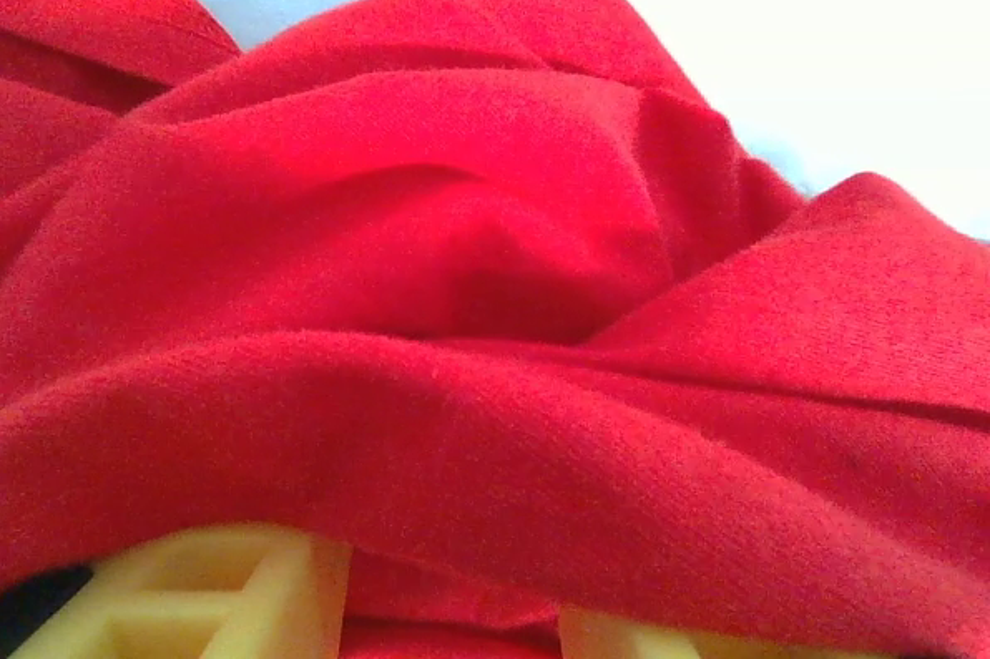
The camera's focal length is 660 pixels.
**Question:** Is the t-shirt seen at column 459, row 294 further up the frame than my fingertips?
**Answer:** yes

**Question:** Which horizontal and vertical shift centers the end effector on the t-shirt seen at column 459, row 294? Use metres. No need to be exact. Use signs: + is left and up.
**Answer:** (0.00, 0.02)

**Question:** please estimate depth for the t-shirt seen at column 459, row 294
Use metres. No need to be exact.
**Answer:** 0.11

